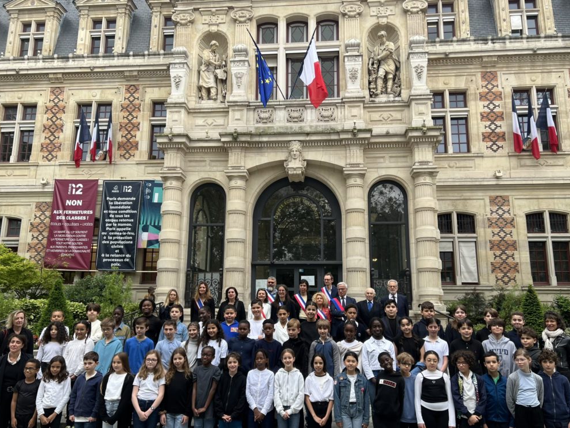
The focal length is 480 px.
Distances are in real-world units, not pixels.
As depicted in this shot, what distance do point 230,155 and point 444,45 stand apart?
11524 mm

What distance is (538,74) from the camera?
67.4ft

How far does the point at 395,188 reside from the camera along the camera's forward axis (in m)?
16.1

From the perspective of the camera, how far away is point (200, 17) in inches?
705

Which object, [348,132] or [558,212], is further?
[558,212]

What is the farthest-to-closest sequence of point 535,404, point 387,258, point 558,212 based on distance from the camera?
point 558,212, point 387,258, point 535,404

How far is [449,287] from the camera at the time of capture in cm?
1900

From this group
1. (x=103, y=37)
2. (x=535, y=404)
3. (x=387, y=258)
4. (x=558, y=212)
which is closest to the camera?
(x=535, y=404)

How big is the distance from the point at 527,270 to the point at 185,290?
525 inches

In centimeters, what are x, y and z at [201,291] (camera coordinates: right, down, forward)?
(-182, 169, 1043)

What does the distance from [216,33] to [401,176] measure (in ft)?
28.4

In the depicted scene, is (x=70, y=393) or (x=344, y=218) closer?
(x=70, y=393)

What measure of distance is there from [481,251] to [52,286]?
669 inches

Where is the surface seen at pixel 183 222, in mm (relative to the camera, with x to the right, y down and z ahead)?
(-3452, 293, 16209)

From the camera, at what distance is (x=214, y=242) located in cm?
1621

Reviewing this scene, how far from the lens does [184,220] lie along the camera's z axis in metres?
16.2

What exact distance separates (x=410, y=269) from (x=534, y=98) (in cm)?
1077

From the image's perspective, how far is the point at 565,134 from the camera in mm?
19963

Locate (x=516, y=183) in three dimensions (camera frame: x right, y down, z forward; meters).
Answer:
(9.50, -1.25, 19.56)

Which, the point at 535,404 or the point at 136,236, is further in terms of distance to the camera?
the point at 136,236

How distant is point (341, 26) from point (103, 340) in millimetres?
13901

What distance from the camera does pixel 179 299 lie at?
15.6 meters

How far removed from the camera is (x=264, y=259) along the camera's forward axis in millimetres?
16033
